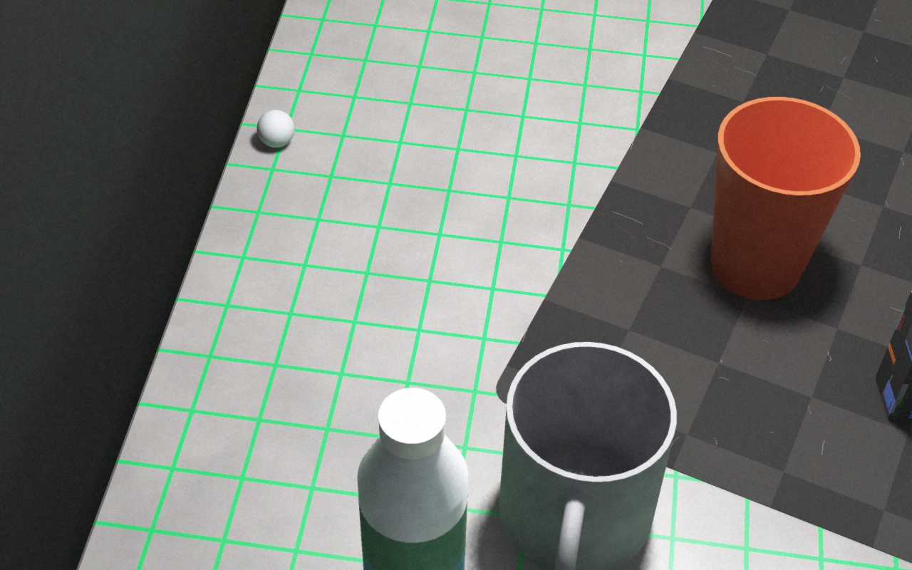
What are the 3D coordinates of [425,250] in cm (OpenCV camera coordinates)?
(-2.0, -2.3, 90.6)

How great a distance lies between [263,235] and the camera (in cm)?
91.2

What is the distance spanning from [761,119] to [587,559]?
0.297 metres

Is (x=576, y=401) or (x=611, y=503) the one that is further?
(x=576, y=401)

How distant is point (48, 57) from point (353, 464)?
0.938ft

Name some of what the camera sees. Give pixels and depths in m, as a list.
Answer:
- cup (767,218): 0.814 m

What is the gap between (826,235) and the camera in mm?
920

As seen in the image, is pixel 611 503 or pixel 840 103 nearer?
pixel 611 503

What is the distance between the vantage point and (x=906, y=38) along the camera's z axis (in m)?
1.053

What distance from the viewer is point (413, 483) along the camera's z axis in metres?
0.630

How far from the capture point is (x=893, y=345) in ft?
2.661

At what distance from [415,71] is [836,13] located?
0.333m

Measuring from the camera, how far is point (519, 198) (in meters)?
0.938

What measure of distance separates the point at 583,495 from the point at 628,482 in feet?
0.077

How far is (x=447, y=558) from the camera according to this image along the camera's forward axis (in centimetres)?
67.8

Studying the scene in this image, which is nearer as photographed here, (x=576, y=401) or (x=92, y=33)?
(x=576, y=401)

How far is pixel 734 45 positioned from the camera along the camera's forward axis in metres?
1.045

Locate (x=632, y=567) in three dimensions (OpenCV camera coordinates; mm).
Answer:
(97, 155, 758)
